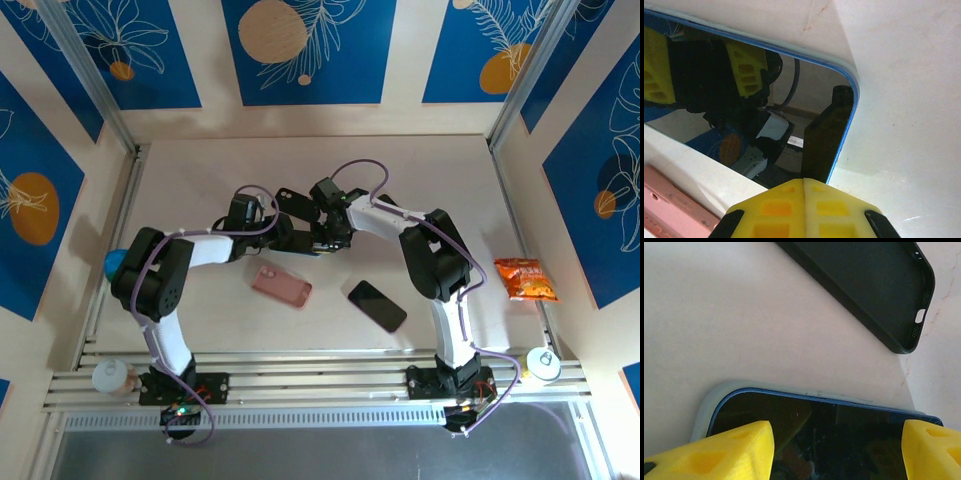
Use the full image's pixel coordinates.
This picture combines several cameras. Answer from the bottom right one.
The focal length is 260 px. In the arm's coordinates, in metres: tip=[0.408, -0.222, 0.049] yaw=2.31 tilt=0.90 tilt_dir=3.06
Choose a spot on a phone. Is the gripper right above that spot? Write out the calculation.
Phone: at (832, 442)
Going straight down, the gripper lands at: (795, 422)
Gap right in the image ≈ 0.022 m
Gap up in the image ≈ -0.013 m
Image right, in the arm's axes = (cos(yaw), sin(yaw)) = (cos(2.31), sin(2.31)) = (-0.674, 0.739)
Image up, in the arm's axes = (-sin(yaw), cos(yaw)) = (-0.739, -0.674)
Move = gap right · image right + gap up · image up = 0.022 · (-0.674, 0.739) + (-0.013) · (-0.739, -0.674) = (-0.005, 0.025) m
New position = tip + move = (0.408, -0.222) + (-0.005, 0.025) = (0.403, -0.197) m
Length of the move = √((-0.005)² + 0.025²) = 0.025 m
Lined up (within 0.02 m)? 0.025 ≥ 0.02, so no
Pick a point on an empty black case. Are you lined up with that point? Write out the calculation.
Empty black case: at (838, 251)
Going straight down, the gripper lands at: (795, 422)
Gap right in the image ≈ 0.026 m
Gap up in the image ≈ 0.085 m
Image right, in the arm's axes = (cos(yaw), sin(yaw)) = (cos(2.31), sin(2.31)) = (-0.674, 0.739)
Image up, in the arm's axes = (-sin(yaw), cos(yaw)) = (-0.739, -0.674)
Move = gap right · image right + gap up · image up = 0.026 · (-0.674, 0.739) + 0.085 · (-0.739, -0.674) = (-0.080, -0.038) m
New position = tip + move = (0.408, -0.222) + (-0.080, -0.038) = (0.328, -0.260) m
Length of the move = √((-0.080)² + (-0.038)²) = 0.089 m
Lined up (within 0.02 m)? 0.089 ≥ 0.02, so no
